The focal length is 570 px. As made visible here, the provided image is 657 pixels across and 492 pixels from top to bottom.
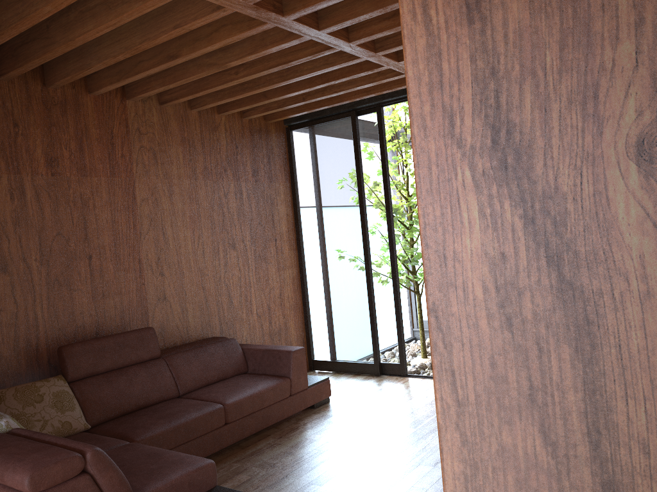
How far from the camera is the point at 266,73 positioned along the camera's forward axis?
11.7 ft

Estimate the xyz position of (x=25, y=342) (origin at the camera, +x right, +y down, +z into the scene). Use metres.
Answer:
(-1.78, 0.53, 3.25)

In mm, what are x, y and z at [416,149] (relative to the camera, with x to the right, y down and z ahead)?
(42, -53, 301)

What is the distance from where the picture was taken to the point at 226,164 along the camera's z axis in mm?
4608

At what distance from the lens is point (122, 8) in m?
2.51

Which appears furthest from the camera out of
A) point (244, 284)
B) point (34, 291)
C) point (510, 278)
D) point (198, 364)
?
point (244, 284)

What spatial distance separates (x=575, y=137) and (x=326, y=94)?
13.8 ft

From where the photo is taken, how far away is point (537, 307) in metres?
0.27

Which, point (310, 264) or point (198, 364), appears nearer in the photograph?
point (198, 364)

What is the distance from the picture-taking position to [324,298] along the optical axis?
516 cm

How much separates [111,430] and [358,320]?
94.2 inches

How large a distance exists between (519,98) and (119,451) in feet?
9.38

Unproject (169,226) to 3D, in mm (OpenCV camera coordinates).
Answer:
(-1219, -165, 4109)

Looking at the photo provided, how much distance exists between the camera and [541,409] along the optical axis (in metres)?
0.27

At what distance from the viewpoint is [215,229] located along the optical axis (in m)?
4.47

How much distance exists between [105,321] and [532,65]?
378 cm

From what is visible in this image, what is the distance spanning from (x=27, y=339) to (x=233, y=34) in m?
2.07

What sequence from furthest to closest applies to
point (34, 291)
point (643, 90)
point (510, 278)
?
point (34, 291)
point (510, 278)
point (643, 90)

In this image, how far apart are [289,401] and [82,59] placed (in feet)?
8.11

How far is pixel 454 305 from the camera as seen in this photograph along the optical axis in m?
0.30

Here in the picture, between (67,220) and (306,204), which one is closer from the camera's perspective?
(67,220)

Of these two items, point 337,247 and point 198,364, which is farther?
point 337,247

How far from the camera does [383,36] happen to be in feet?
11.0
